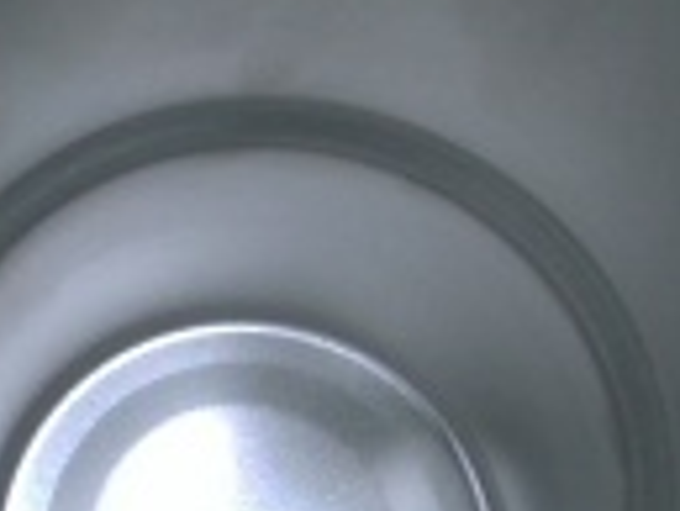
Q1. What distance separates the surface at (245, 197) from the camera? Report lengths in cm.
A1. 9.9 centimetres.

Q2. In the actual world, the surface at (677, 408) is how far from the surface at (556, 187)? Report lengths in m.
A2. 0.019 metres.

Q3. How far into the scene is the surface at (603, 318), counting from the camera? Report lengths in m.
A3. 0.092 metres.

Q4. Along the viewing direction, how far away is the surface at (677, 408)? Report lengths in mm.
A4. 86 millimetres.

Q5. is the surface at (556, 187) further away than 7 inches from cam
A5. Nope.

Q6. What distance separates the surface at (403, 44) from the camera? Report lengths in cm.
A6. 9.0 centimetres.

